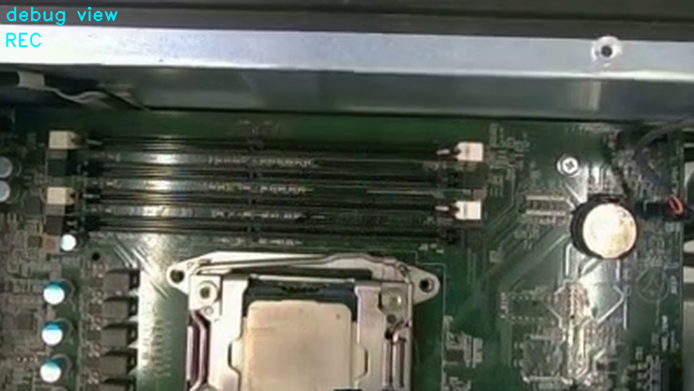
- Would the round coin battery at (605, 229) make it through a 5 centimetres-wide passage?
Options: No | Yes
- Yes
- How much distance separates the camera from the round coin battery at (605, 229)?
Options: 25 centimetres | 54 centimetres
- 25 centimetres
